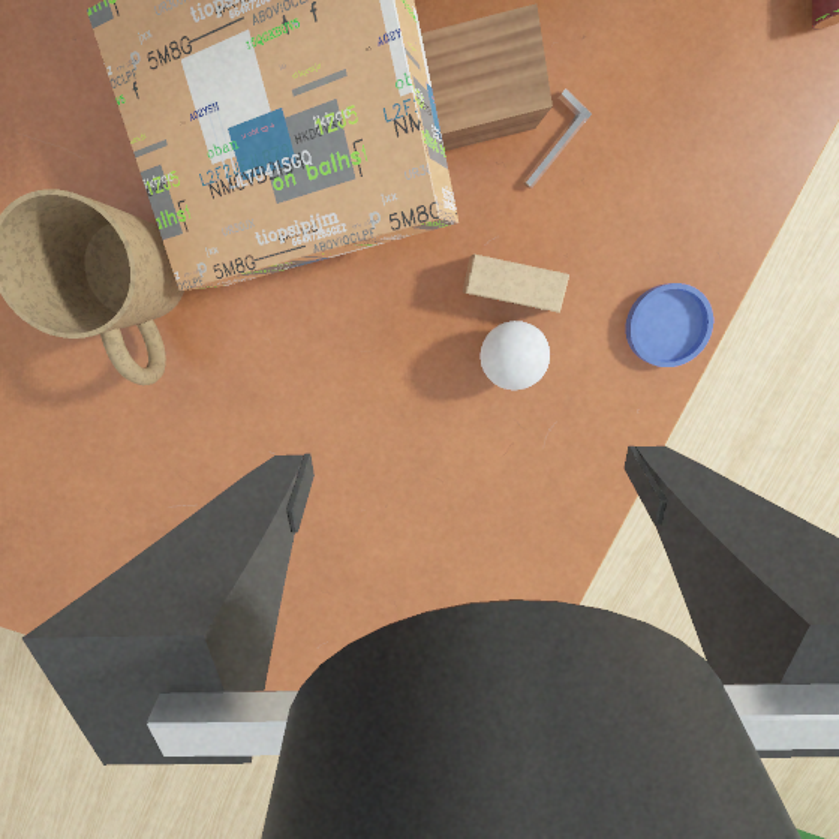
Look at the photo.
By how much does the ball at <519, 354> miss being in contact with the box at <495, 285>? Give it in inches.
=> 0.4 inches
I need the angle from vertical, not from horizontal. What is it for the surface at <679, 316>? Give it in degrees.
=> 90°
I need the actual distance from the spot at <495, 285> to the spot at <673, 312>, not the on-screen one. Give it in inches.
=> 4.8 inches
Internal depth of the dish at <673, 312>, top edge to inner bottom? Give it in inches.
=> 0.3 inches
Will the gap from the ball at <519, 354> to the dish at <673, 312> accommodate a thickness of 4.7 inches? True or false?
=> False
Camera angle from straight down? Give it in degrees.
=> 14°
